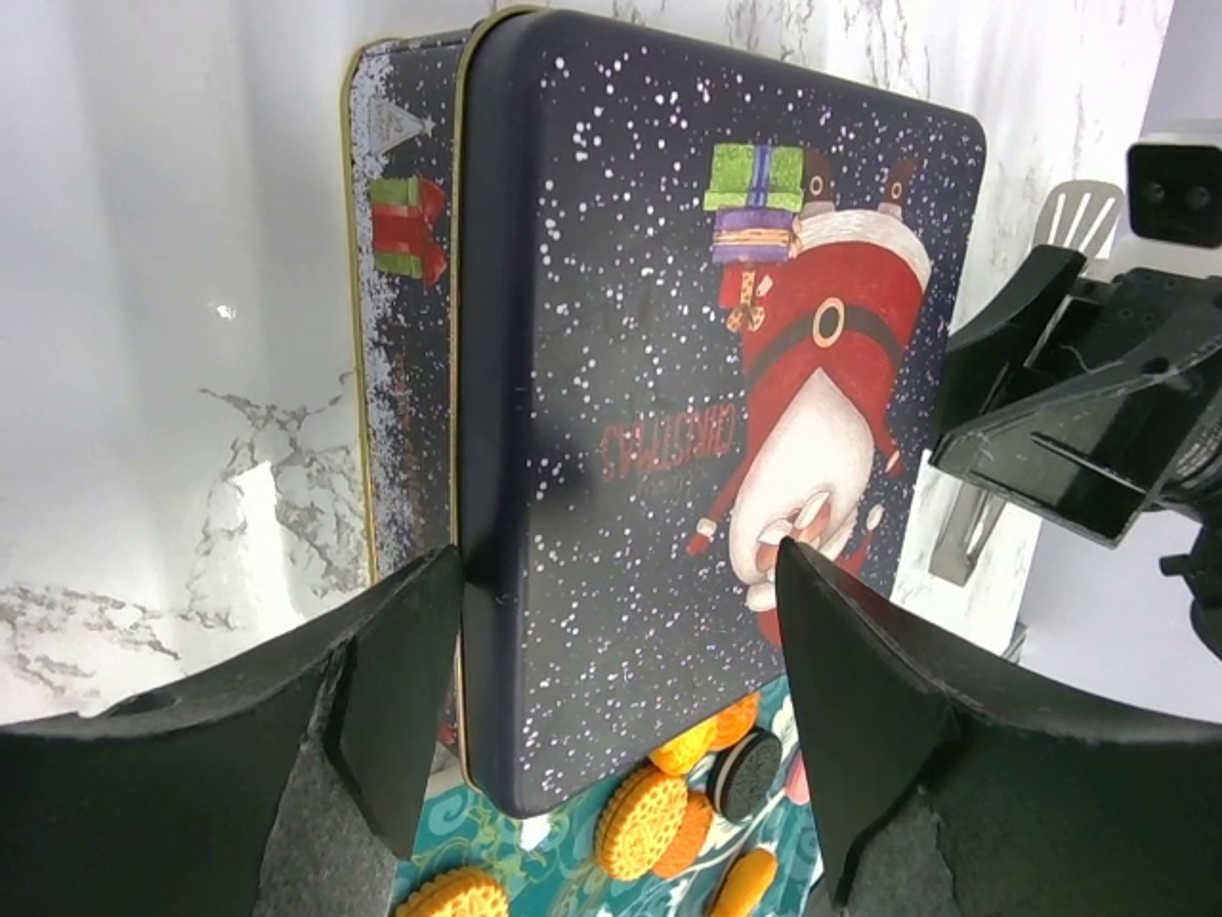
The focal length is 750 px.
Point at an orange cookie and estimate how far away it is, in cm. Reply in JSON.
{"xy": [642, 816], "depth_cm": 29.8}
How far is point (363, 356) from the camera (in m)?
0.171
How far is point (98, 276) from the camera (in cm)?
13.2
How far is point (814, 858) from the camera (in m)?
0.479
